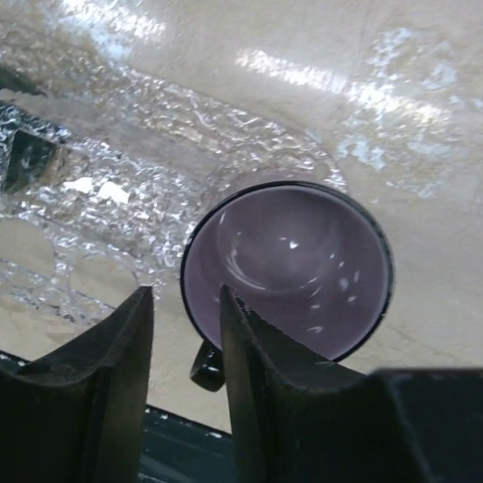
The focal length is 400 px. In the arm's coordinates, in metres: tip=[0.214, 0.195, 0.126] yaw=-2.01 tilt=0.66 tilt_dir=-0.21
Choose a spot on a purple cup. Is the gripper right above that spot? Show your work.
Purple cup: pixel (303, 254)
Where the gripper would land: (197, 273)
Offset right in the image: about 0.052 m
Offset up in the image: about -0.008 m (measured parallel to the ground, though from here the point appears above the landing spot)
Image right, in the arm's axes = (cos(yaw), sin(yaw)) = (cos(-2.01), sin(-2.01)) = (-0.425, -0.905)
Image up, in the arm's axes = (-sin(yaw), cos(yaw)) = (0.905, -0.425)
Move = offset right * image right + offset up * image up = 0.052 * (-0.425, -0.905) + (-0.008) * (0.905, -0.425) = (-0.029, -0.044) m
New position = tip + move = (0.214, 0.195) + (-0.029, -0.044) = (0.185, 0.151) m
Length of the move = sqrt((-0.029)^2 + (-0.044)^2) = 0.053 m
Lined up (within 0.02 m)? 0.053 >= 0.02, so no
